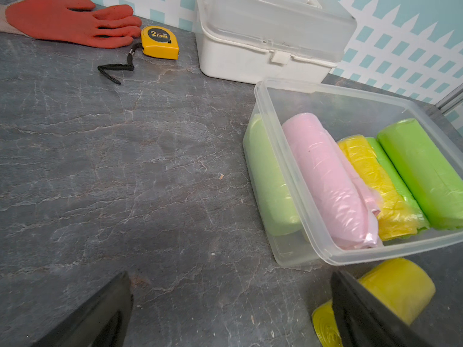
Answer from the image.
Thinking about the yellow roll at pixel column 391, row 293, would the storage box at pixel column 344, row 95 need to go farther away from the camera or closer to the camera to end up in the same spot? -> closer
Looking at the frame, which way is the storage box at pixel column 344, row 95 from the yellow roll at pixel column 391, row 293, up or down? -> up
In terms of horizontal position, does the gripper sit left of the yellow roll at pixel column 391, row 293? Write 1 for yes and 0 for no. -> 1
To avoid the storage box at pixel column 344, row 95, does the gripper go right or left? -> left
